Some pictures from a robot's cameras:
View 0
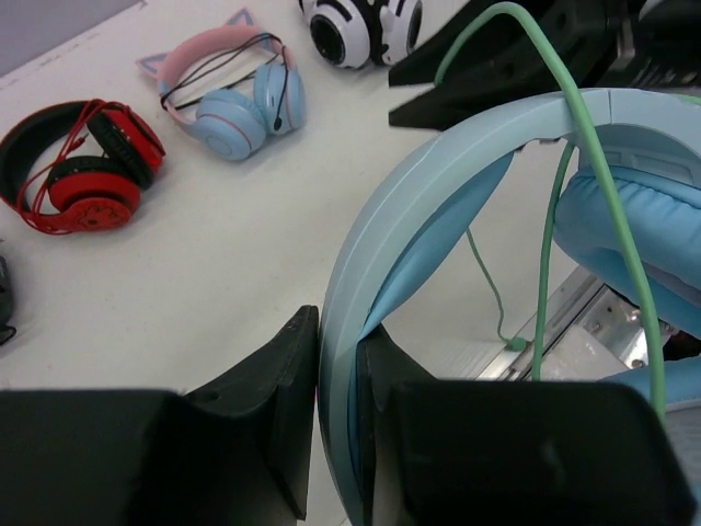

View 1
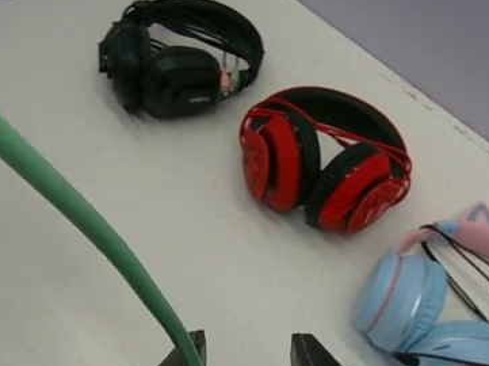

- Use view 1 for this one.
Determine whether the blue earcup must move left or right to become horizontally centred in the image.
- Left.
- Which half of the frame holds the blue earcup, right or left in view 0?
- Left.
